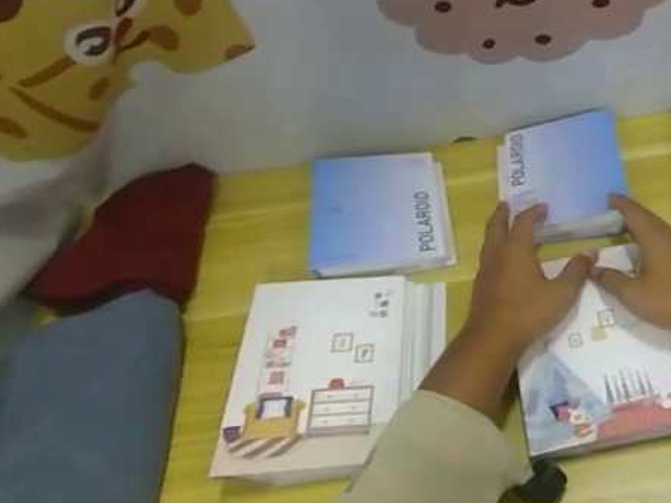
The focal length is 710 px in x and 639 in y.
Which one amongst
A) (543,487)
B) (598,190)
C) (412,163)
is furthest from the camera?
(412,163)

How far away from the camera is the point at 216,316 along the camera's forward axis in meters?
0.720

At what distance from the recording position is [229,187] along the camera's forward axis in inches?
33.94

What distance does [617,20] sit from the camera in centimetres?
59.9

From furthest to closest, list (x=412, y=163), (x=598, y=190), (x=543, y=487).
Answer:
(x=412, y=163), (x=598, y=190), (x=543, y=487)

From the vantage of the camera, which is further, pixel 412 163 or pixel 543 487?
pixel 412 163

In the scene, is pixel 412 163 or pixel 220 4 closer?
pixel 220 4

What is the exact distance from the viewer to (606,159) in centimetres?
64.5

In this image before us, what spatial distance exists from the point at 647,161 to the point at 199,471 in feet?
1.610

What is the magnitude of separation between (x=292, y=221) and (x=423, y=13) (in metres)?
0.288

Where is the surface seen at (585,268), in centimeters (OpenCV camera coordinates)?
(20.5, 2.1, 58.2)

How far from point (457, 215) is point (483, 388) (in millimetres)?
242

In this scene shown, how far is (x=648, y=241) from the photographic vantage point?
52.5 cm

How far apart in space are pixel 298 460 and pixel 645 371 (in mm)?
263

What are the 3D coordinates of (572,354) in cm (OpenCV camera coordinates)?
(18.2, 9.4, 55.3)

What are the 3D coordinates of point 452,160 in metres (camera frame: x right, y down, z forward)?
(0.120, -0.106, 0.770)

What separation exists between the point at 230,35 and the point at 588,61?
33.0 cm

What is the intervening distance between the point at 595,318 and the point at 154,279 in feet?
1.316

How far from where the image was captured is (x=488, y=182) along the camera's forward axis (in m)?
0.732

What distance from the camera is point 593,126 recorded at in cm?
67.8

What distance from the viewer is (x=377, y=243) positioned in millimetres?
679

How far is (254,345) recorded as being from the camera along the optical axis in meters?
0.643
